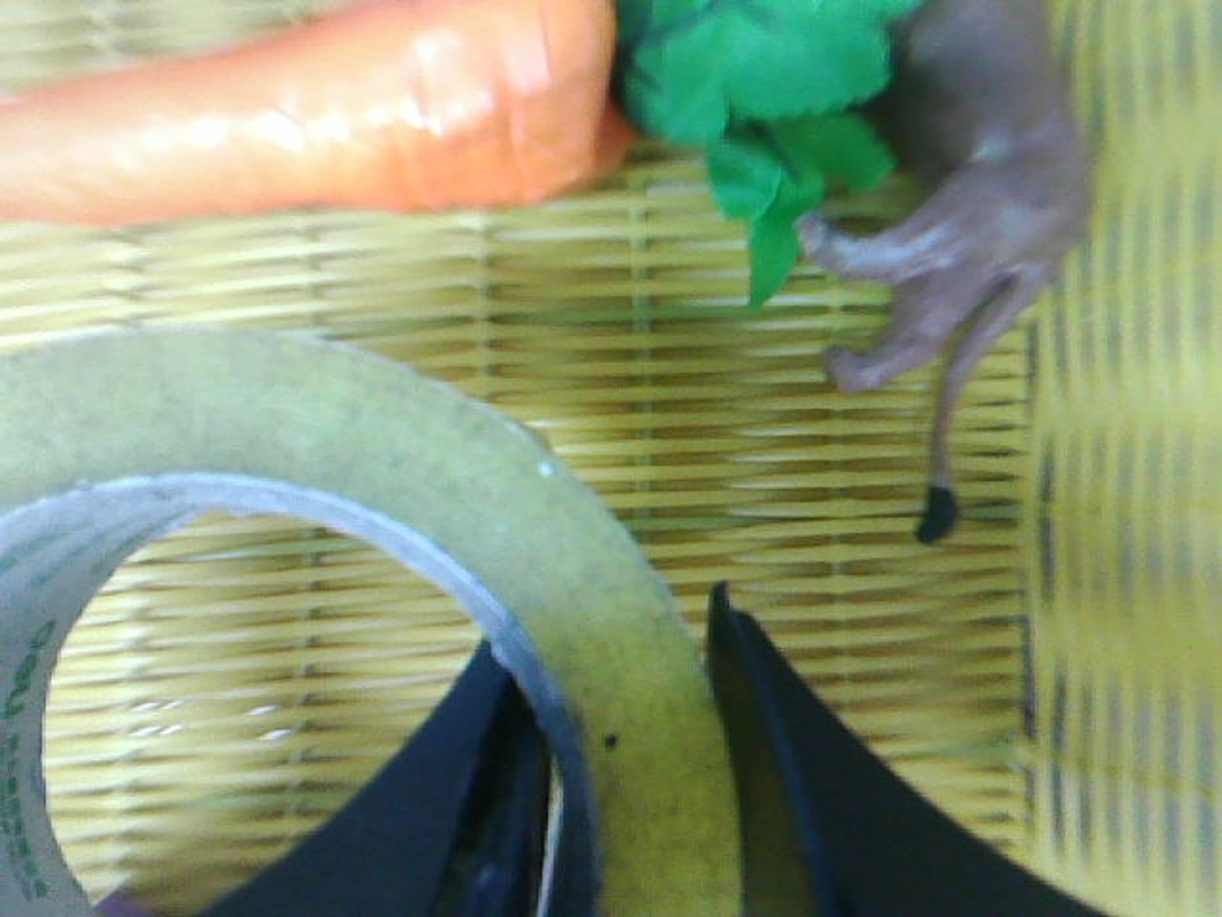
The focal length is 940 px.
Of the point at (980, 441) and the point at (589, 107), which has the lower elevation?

the point at (980, 441)

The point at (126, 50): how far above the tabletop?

0.0 centimeters

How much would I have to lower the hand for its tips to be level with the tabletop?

7.5 centimeters

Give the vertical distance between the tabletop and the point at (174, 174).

2.7 centimeters

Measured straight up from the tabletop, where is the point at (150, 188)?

2.5 centimeters

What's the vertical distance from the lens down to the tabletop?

19.3 centimeters

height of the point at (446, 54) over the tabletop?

4.2 centimeters

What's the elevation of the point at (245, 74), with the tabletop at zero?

3.5 centimeters

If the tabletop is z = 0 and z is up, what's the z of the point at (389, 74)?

4.0 centimeters

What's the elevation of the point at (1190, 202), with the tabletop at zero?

3.7 centimeters

